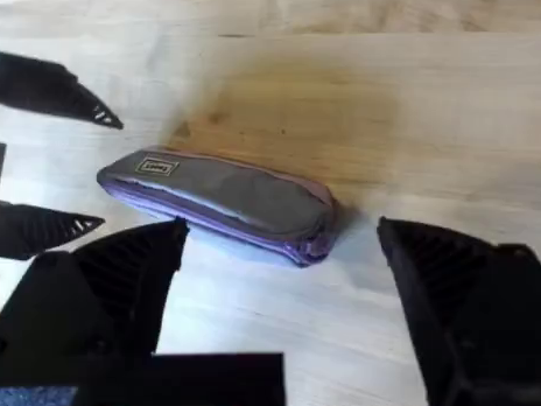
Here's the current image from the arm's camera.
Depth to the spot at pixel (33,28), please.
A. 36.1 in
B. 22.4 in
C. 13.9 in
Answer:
B.
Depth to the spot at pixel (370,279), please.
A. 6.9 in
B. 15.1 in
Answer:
B.
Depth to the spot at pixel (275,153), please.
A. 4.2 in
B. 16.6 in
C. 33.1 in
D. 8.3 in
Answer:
B.
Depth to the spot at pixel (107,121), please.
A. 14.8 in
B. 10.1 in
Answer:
A.
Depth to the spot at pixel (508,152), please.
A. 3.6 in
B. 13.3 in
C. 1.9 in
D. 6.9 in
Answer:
B.
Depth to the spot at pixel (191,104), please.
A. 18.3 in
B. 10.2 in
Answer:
A.
